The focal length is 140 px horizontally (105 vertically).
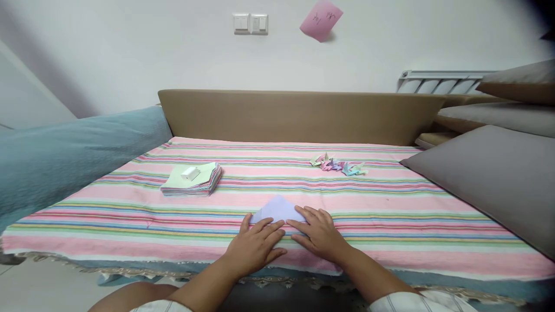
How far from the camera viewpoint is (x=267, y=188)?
470 mm

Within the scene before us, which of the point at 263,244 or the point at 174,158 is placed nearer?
the point at 263,244

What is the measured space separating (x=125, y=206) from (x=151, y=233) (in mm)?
149

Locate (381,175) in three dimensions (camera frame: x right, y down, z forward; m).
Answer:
(0.435, 0.100, 0.549)

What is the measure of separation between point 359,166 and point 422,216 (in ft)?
0.793

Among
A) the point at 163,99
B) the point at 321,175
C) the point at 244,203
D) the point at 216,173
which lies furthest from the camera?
the point at 163,99

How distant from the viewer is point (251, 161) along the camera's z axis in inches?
24.74

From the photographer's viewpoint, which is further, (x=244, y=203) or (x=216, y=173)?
(x=216, y=173)

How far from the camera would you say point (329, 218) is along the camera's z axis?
1.135 ft

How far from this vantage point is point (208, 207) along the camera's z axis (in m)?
0.391

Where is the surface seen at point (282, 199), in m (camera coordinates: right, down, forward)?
(0.032, 0.169, 0.416)

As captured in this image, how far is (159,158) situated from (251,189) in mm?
509

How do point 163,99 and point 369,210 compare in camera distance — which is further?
point 163,99

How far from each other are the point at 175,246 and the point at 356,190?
533mm

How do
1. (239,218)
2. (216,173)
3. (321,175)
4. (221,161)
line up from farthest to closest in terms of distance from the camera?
(221,161), (321,175), (216,173), (239,218)

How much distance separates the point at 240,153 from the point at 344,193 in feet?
1.639

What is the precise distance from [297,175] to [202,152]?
1.616 ft

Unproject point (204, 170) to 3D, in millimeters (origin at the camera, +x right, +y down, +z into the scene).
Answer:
(-236, 63, 484)

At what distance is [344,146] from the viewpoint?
0.871 meters

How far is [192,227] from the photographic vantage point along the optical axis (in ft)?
1.112

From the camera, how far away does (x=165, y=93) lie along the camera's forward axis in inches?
29.46

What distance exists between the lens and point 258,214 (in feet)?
1.172

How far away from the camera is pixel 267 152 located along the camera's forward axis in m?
0.724
